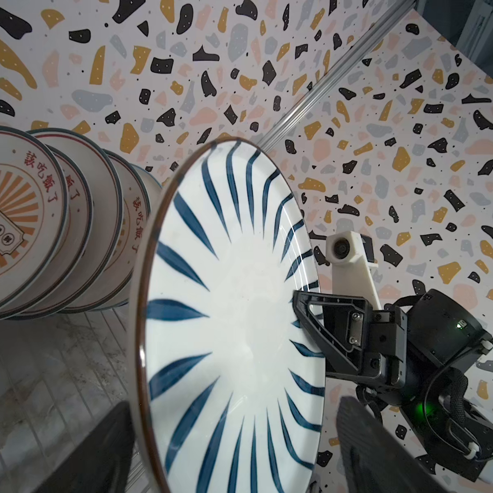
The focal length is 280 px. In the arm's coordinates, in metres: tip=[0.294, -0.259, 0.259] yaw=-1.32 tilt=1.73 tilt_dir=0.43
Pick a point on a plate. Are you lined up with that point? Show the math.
Plate: at (228, 370)
Spot straight below the gripper: (182, 459)
Gap right in the image ~ 0.007 m
Gap up in the image ~ 0.042 m
Image right, in the arm's axes = (cos(yaw), sin(yaw)) = (cos(-1.32), sin(-1.32)) = (0.248, -0.969)
Image up, in the arm's axes = (-sin(yaw), cos(yaw)) = (0.969, 0.248)
Move = gap right * image right + gap up * image up = 0.007 * (0.248, -0.969) + 0.042 * (0.969, 0.248) = (0.042, 0.004) m
New position = tip + move = (0.294, -0.259) + (0.042, 0.004) = (0.336, -0.255) m
Distance to move = sqrt(0.042**2 + 0.004**2) = 0.042 m
Lined up (within 0.02 m)? 0.042 >= 0.02, so no
